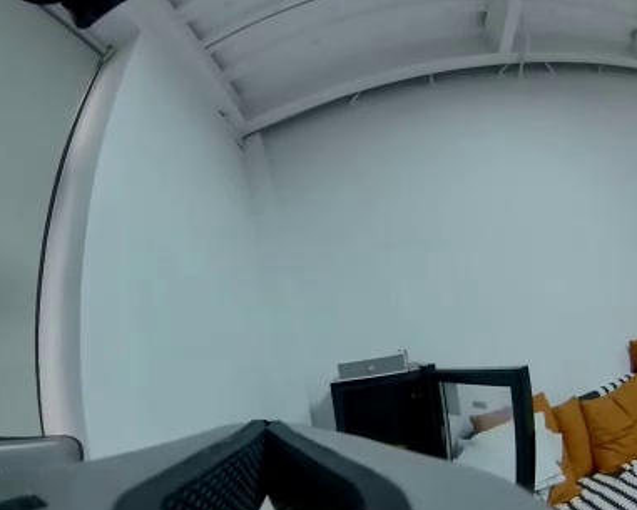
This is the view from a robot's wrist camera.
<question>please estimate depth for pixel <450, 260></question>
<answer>1281 mm.</answer>
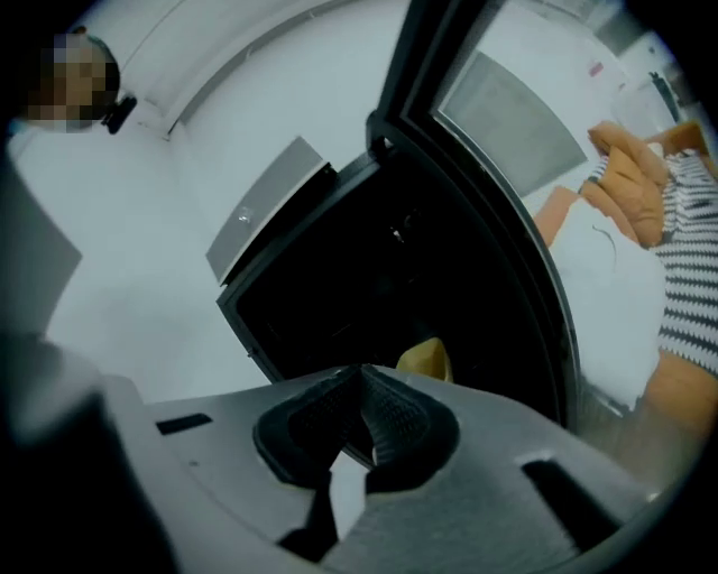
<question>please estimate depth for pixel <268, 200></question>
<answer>186 mm.</answer>
